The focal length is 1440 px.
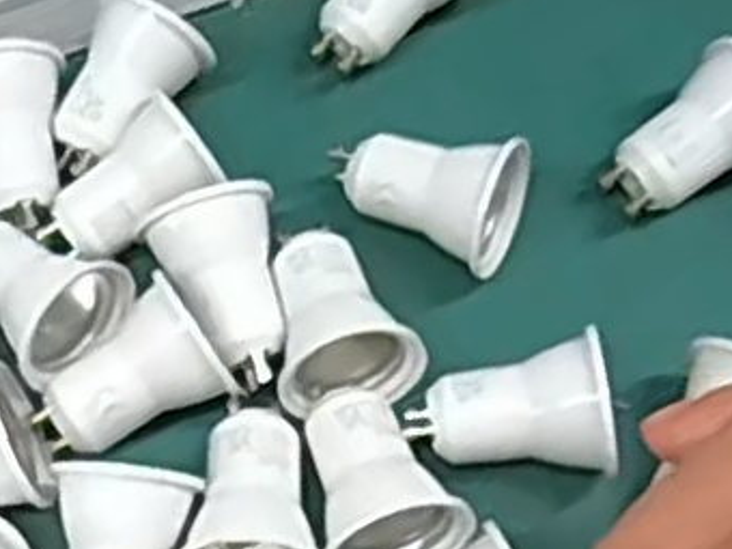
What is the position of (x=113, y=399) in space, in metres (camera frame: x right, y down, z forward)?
(-0.057, 0.028, 0.319)

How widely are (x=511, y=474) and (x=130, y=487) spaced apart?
8.9cm

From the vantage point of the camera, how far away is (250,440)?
0.317 m

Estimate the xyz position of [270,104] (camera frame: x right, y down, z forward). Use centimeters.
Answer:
(-2.6, -4.6, 38.4)

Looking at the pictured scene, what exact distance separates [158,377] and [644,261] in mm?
134

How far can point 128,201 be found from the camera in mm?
343

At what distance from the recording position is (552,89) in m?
0.395

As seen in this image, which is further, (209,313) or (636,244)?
(636,244)

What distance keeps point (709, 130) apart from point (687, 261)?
3.6cm

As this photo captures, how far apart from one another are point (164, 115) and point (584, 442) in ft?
0.408

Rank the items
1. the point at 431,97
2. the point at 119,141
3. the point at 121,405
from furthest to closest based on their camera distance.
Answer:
the point at 431,97, the point at 119,141, the point at 121,405

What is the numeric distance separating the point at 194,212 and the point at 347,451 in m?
0.067

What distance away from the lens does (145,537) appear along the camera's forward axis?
305 mm

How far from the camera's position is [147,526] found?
0.306 metres

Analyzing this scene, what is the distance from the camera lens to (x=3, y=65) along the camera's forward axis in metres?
0.354

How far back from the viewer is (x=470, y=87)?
390 millimetres

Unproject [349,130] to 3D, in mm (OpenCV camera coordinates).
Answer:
(-4, -38, 381)

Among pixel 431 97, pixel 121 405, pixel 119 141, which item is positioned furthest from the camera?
pixel 431 97

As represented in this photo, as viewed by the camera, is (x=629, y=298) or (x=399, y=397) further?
(x=629, y=298)

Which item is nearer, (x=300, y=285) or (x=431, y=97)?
(x=300, y=285)

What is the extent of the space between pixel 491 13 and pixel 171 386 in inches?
5.82

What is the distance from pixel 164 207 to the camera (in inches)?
13.39

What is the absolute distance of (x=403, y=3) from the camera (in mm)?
377
